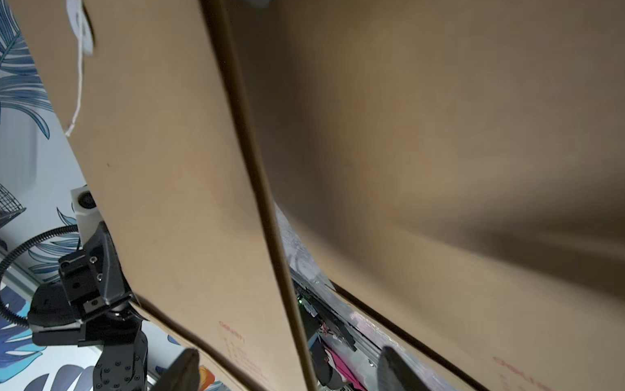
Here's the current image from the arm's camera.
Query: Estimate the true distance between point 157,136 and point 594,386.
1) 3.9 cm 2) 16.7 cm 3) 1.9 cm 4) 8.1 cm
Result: 2
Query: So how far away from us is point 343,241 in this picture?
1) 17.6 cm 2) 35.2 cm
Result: 1
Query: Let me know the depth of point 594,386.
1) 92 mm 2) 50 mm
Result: 1
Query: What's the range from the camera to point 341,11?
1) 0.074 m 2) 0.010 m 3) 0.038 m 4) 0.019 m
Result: 1
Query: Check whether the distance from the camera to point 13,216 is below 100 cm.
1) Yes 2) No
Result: 1
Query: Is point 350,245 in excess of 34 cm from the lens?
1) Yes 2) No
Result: 2
